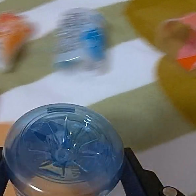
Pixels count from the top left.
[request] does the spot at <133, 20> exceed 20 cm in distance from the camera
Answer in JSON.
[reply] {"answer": true}
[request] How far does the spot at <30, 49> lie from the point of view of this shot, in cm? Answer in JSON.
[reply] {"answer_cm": 29.3}
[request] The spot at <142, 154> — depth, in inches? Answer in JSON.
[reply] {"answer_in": 8.3}
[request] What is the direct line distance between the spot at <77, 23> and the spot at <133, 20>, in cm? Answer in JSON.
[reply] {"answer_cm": 9.2}
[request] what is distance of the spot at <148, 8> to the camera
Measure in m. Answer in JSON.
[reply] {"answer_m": 0.274}
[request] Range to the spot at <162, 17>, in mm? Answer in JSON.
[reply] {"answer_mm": 264}
